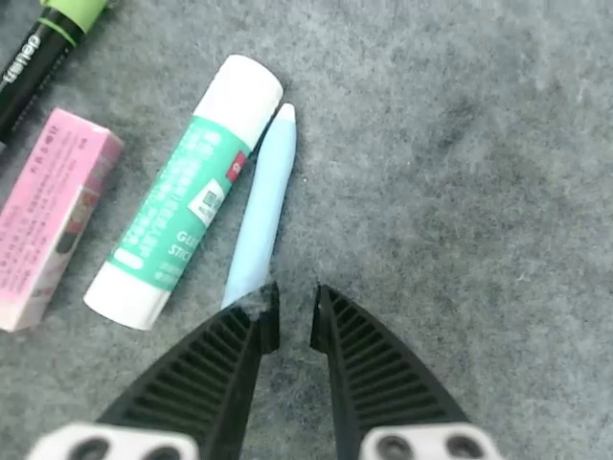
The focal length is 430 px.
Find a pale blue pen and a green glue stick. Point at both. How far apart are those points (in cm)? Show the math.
Pale blue pen: at (247, 275), depth ≈ 12.9 cm
Green glue stick: at (130, 289), depth ≈ 11.6 cm
Offset in the image plane ≈ 2.9 cm
Depth offset = 12.9 - 11.6 = 1.3 cm
Straight-line distance = √(offset in the image plane² + depth offset²) = √(2.9² + 1.3²) = 3.2 cm
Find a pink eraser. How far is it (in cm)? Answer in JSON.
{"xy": [52, 201], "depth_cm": 11.5}
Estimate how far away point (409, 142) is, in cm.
14.8
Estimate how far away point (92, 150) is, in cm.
11.8
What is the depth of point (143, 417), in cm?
7.9
